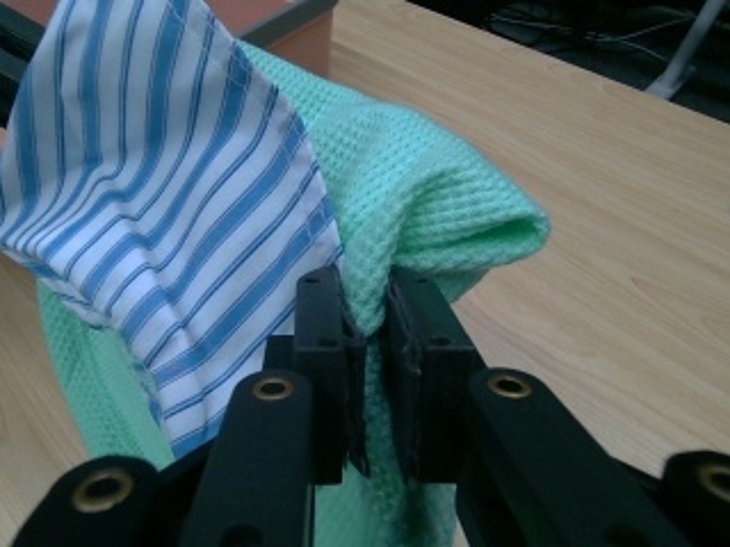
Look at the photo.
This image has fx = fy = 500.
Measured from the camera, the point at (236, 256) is 4 inches away.
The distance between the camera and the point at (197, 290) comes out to 4 inches.
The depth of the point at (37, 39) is 6 inches.
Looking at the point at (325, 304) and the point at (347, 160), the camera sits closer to the point at (325, 304).
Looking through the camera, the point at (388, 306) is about 4 inches away.
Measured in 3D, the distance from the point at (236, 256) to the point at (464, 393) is 2 inches.
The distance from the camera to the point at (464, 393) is 3 inches.
